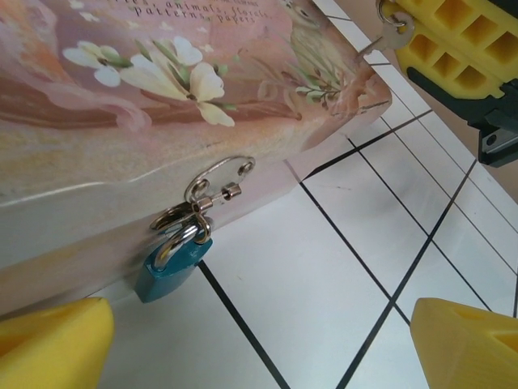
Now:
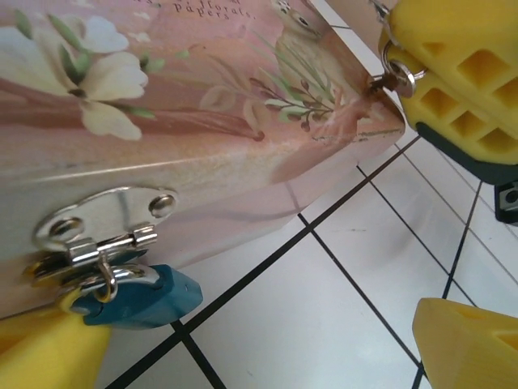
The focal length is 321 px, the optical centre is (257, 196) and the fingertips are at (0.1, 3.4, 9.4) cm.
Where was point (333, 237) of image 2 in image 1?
[320, 191]
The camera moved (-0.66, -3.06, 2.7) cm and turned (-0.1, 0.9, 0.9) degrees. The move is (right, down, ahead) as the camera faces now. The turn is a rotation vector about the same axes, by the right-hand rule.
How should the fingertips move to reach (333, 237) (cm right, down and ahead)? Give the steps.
Match in image 1: (320, 191)
Lens distortion: small
With the camera's turn undone = (320, 191) rotated by (0.1, -0.9, -0.9) degrees = (315, 190)
Parallax in y = 190 - 237 = -47 px
Pixels from centre = 190 - 196 = -6 px
Depth = (focal length * move down - pixels from centre * move ahead) / parallax = (321 * (-3.06) - (-6) * 2.7) / (-47) = (-982.26 - (-16.2)) / (-47) = -966.06 / (-47) = 20.6 cm
Right of the camera = (x - centre x) * depth / focal length = (333 - 257) * 20.6 / 321 = 4.9 cm
Down from the camera = (y - centre y) * depth / focal length = (237 - 196) * 20.6 / 321 = 2.6 cm
From the fingertips = (right, down, depth) - fingertips = (4.9, 2.6, 20.6) - (0.1, 3.4, 9.4) = (4.8, -0.8, 11.2) cm
Is that point where the fingertips would close? no
